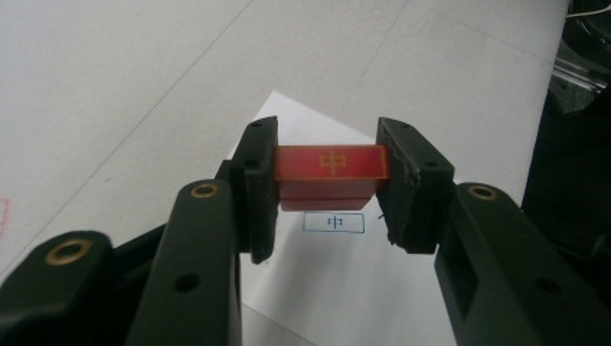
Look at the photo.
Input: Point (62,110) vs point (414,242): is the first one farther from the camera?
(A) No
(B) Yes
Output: (B)
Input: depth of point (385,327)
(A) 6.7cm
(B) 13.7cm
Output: (B)
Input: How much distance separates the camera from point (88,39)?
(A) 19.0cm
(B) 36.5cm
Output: (A)
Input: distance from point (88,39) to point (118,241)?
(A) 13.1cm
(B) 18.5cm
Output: (A)
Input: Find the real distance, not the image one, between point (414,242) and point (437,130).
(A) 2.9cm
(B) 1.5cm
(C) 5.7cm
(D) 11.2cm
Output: (D)
